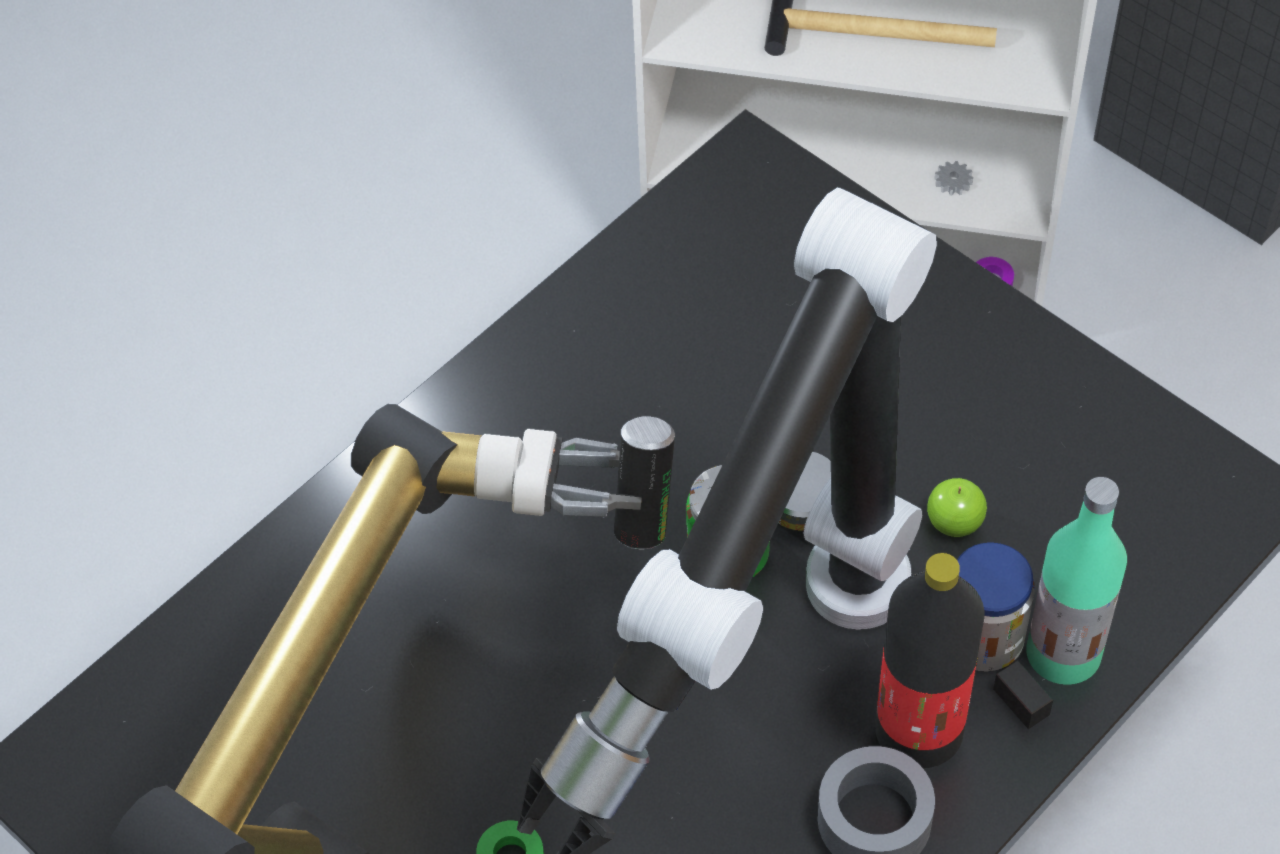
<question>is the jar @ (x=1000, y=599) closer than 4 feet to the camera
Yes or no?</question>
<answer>No.</answer>
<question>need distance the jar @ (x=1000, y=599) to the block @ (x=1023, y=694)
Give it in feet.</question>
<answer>Close to 0.4 feet.</answer>
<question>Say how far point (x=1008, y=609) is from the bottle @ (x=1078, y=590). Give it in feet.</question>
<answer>That's roughly 0.3 feet.</answer>
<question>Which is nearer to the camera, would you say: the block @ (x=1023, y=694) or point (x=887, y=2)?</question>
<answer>The block @ (x=1023, y=694), I think.</answer>
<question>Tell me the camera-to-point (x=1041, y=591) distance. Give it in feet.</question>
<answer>Its depth is about 7.8 feet.</answer>
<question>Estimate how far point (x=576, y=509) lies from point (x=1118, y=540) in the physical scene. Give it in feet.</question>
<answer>Just about 1.7 feet.</answer>
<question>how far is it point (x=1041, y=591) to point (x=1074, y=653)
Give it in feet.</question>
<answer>Around 0.3 feet, point to point.</answer>
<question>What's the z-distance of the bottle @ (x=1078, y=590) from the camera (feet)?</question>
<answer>Its depth is about 7.6 feet.</answer>
